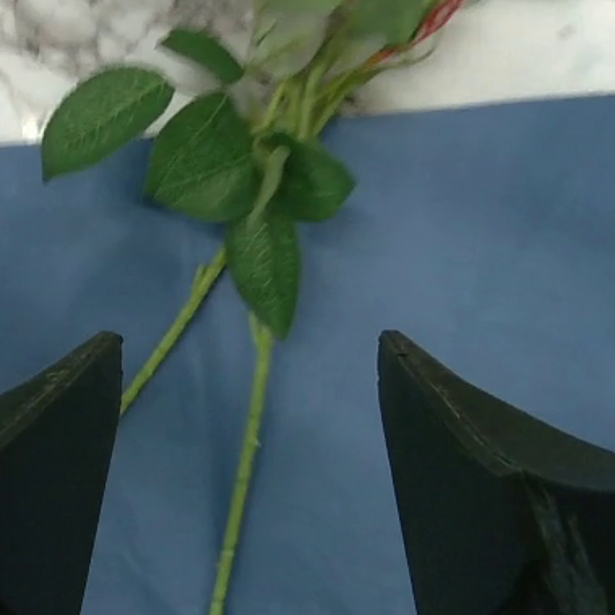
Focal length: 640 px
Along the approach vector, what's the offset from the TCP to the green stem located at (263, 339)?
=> 0.056 meters
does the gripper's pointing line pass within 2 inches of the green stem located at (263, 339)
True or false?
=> false
